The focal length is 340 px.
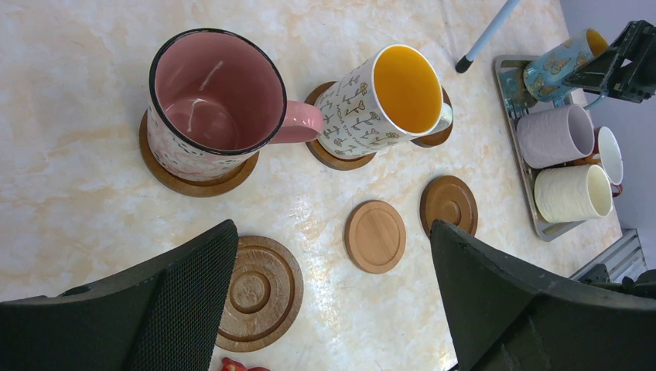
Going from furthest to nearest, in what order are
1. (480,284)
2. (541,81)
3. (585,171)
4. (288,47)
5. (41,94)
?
(541,81) > (585,171) > (288,47) > (41,94) > (480,284)

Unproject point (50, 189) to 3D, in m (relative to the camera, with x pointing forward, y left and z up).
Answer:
(0.264, 0.226, -0.003)

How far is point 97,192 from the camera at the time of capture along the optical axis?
28.0 cm

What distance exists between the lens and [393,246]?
42.3 cm

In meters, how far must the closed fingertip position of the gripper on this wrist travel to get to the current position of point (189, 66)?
0.179

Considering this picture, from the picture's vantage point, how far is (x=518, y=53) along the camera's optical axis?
2.144ft

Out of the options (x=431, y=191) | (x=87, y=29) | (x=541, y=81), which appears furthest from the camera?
(x=541, y=81)

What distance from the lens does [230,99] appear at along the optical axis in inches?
11.96

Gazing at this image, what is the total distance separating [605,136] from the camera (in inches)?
23.81

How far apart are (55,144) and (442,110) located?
0.350 metres

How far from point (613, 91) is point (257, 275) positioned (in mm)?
592

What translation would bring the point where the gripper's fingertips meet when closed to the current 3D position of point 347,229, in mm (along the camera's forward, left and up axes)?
(245, -17, -32)

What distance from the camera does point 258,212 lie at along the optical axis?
0.347 m

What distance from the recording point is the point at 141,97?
30.7 cm

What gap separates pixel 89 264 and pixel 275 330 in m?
0.174

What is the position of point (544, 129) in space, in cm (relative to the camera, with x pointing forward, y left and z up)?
(56.2, -35.7, 9.5)

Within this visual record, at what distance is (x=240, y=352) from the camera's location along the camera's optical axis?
1.043 ft

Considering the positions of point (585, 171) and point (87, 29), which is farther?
point (585, 171)

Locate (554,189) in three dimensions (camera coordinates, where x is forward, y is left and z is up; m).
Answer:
(0.575, -0.383, -0.007)

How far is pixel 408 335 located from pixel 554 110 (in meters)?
0.445

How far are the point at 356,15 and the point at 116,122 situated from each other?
12.82 inches

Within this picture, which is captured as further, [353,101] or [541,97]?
[541,97]

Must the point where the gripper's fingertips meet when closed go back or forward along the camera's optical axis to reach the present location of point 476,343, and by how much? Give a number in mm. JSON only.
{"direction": "back", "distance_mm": 47}

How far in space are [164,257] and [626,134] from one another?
3.295 ft

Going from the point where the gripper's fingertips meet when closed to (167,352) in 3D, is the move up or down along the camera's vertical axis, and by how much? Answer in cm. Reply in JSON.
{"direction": "down", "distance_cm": 2.4}

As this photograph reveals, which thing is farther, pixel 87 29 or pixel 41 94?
pixel 87 29

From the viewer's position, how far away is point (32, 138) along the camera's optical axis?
26.3 centimetres
